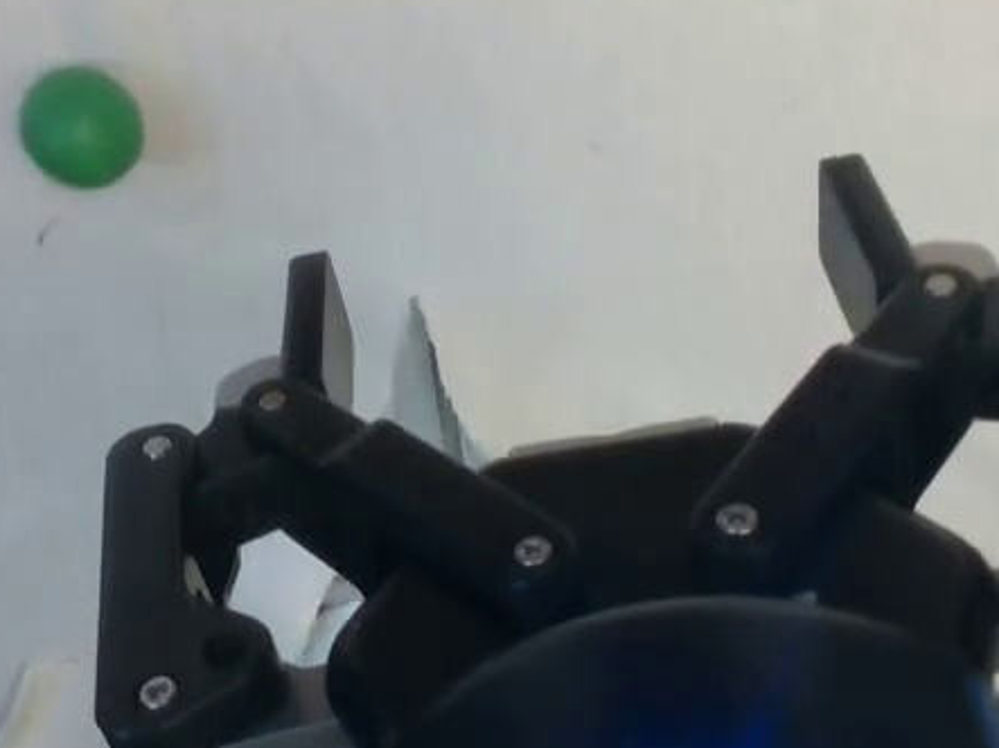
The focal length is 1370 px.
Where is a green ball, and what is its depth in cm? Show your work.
Position in the image: (80, 122)
Edge pixels: (42, 167), (123, 86)
Size in pixels = √((123 − 42)² + (167 − 86)²) = 115 px
Physical size ≈ 4.2 cm
Distance = focal length × physical size / size in pixels = 1370 × 4.2 / 115 = 50.0 cm
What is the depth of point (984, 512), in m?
0.701
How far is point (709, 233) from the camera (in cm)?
57.8
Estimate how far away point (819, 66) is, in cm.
52.7
